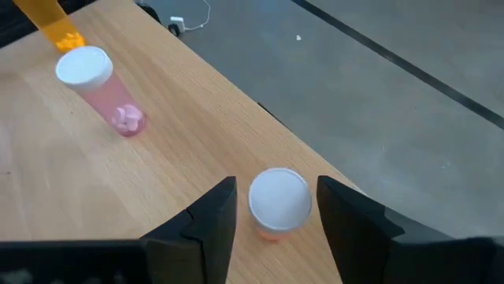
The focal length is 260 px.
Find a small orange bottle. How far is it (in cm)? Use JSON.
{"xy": [44, 12], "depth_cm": 18.3}
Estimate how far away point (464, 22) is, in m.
1.671
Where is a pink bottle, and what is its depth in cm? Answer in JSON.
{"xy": [84, 67], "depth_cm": 13.2}
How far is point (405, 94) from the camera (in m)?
1.411
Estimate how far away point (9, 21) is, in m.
0.421
